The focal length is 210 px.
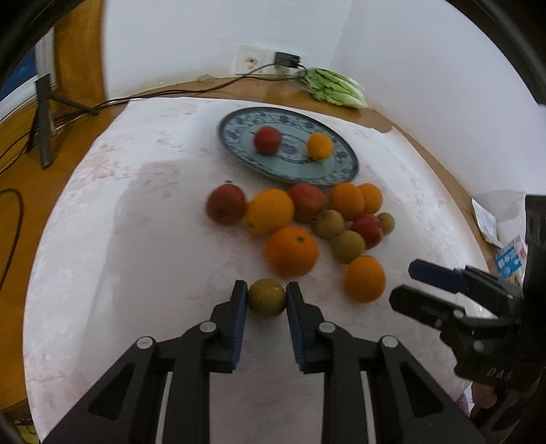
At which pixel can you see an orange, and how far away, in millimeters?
(320, 146), 216 millimeters

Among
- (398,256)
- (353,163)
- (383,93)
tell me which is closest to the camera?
(398,256)

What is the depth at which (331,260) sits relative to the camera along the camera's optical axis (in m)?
0.163

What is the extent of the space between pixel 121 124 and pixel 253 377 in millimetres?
337

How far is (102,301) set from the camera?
0.104m

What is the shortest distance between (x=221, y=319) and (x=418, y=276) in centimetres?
16.2

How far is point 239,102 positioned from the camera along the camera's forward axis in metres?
0.322

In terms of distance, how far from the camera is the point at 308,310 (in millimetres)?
91

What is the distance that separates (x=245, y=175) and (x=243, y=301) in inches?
5.27

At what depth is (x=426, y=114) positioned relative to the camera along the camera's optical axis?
434 millimetres

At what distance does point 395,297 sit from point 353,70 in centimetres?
79.1

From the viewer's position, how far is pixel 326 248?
0.554 feet

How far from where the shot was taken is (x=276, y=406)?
3.68 inches

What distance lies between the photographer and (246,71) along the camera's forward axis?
17.26 inches

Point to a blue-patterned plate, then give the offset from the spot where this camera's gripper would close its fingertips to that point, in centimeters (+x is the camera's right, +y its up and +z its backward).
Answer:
(341, 172), offset (9.0, 10.5, -9.5)

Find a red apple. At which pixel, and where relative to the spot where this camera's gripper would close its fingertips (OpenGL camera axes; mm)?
[268, 140], offset (4, 130, -70)

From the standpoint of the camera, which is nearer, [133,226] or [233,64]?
[133,226]

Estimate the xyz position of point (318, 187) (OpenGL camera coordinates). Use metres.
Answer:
(0.050, 0.043, -0.188)

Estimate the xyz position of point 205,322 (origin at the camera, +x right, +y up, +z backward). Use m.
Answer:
(-0.025, -0.037, -0.079)

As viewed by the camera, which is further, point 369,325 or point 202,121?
point 202,121
